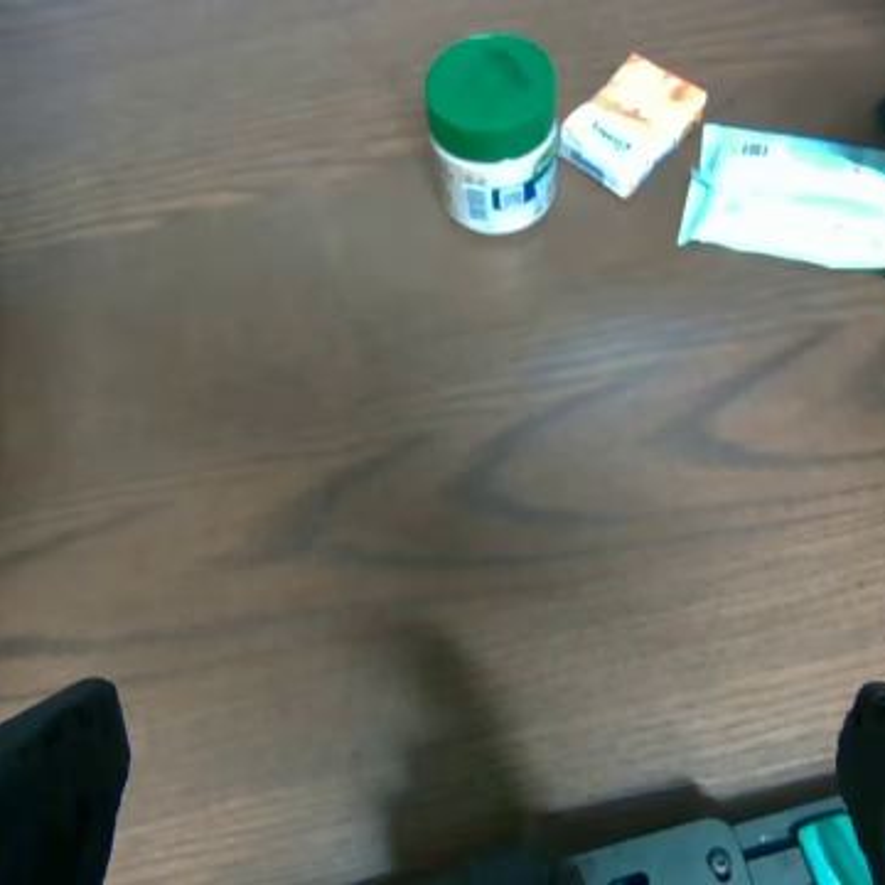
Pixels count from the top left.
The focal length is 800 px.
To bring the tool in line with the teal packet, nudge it right.
